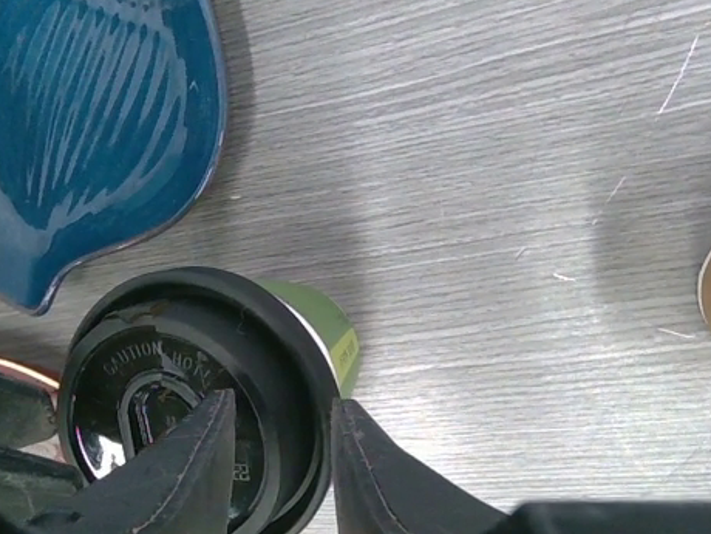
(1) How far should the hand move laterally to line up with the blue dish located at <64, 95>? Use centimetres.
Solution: Approximately 10.2 centimetres left.
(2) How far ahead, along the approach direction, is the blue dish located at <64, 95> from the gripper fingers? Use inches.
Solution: I'd say 7.1 inches.
